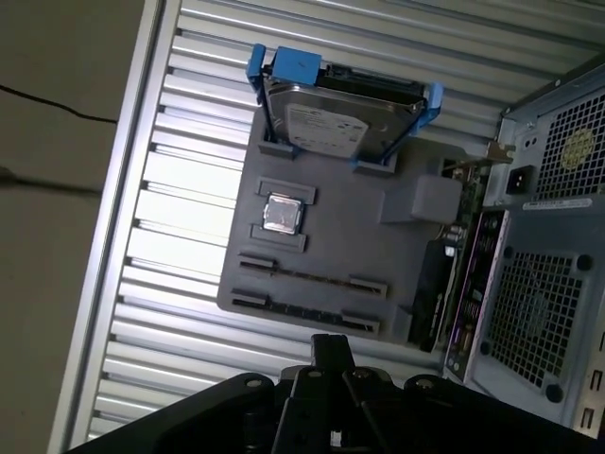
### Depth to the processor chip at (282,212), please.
356 millimeters

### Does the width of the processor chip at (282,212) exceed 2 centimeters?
yes

